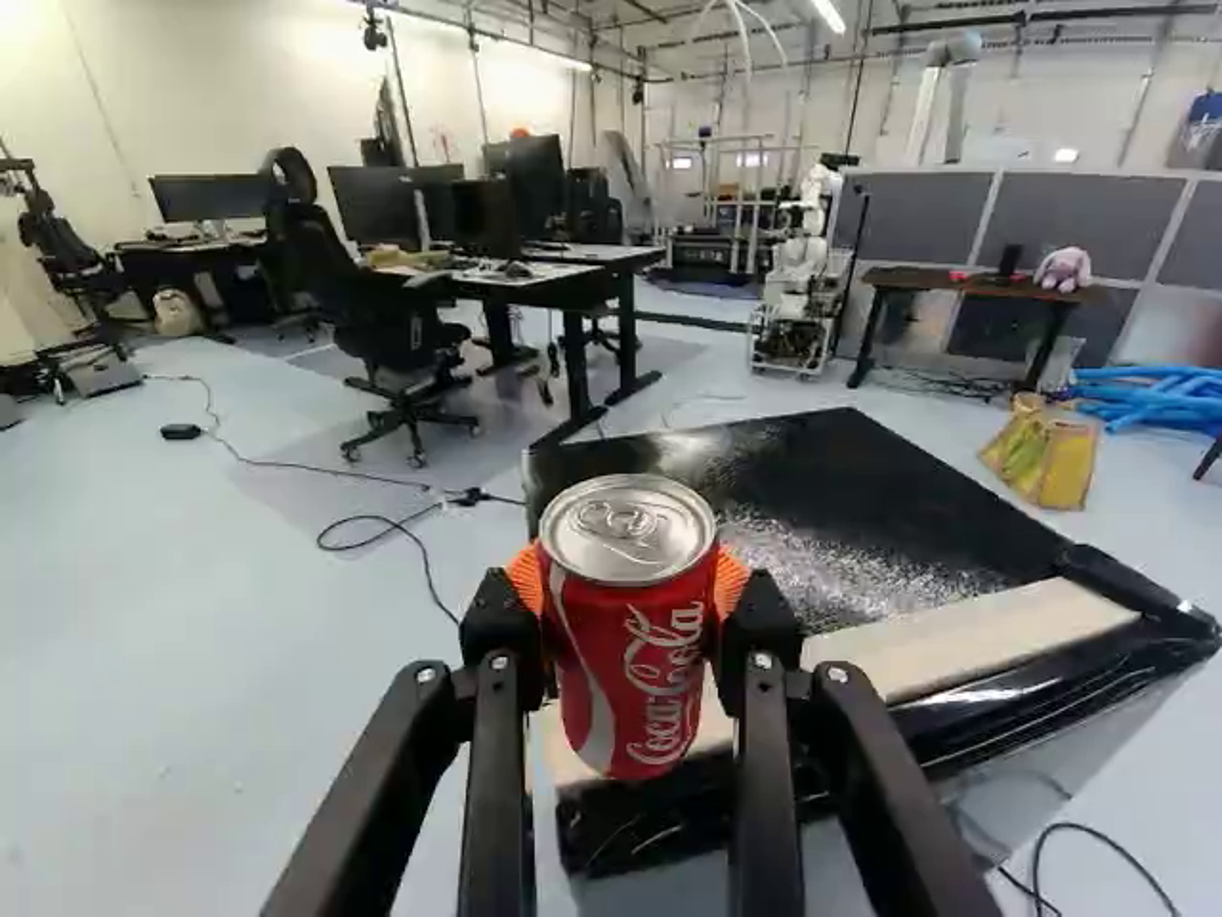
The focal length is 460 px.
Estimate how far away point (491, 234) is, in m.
2.108
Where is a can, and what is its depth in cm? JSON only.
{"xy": [625, 549], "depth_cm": 12.9}
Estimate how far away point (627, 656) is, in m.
0.133
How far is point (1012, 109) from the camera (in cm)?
542.6
